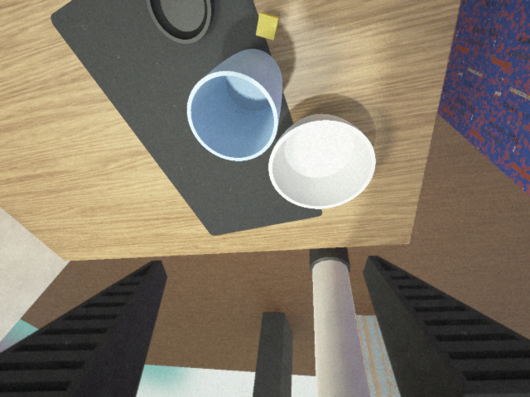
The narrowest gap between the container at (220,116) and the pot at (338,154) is 23 millimetres.
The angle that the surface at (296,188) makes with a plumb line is 14°.
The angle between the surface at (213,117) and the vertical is 1°.
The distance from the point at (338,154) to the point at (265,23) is 199 millimetres.
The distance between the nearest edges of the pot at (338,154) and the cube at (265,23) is 96 millimetres.
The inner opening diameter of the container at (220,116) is 79 millimetres.
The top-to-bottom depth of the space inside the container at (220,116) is 123 millimetres.
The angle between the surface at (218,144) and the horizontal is 90°.
